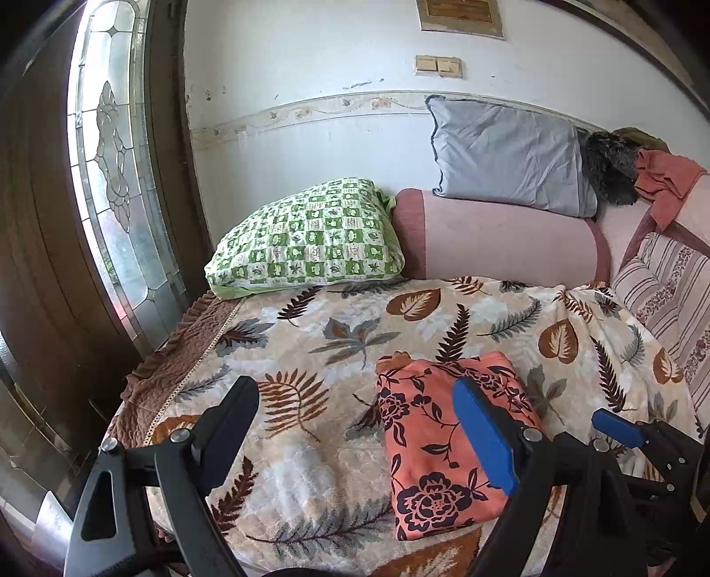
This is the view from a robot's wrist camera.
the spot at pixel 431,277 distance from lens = 79 cm
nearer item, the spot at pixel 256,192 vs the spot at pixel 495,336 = the spot at pixel 495,336
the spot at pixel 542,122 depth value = 62 cm
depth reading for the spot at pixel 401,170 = 92 cm
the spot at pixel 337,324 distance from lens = 60 cm
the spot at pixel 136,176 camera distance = 68 cm
